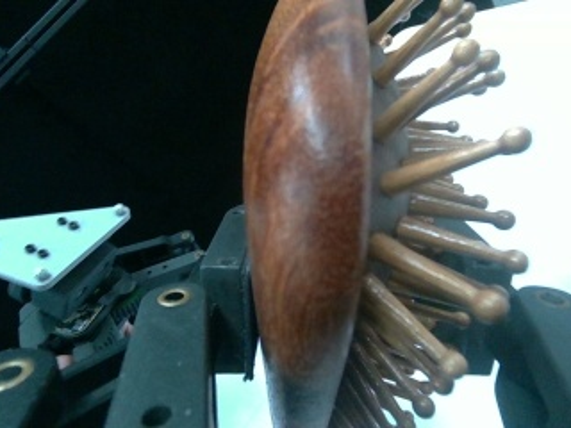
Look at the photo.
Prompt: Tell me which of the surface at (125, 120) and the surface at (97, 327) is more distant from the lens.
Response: The surface at (125, 120)

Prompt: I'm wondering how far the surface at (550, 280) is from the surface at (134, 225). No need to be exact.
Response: 46 inches

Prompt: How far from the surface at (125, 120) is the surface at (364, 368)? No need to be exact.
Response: 46 inches

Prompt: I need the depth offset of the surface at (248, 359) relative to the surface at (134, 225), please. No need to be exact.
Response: -45 inches

